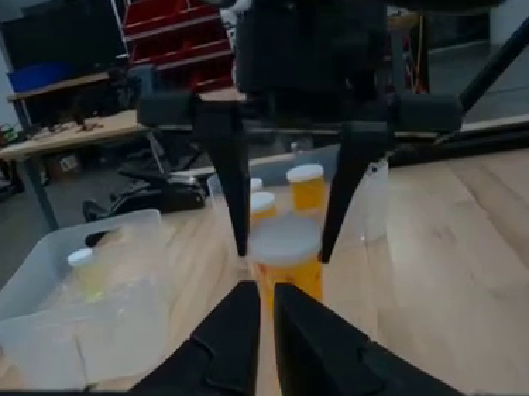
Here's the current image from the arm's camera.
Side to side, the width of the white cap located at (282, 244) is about 0.04 meters.
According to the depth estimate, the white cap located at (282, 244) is 0.28 meters from the camera.
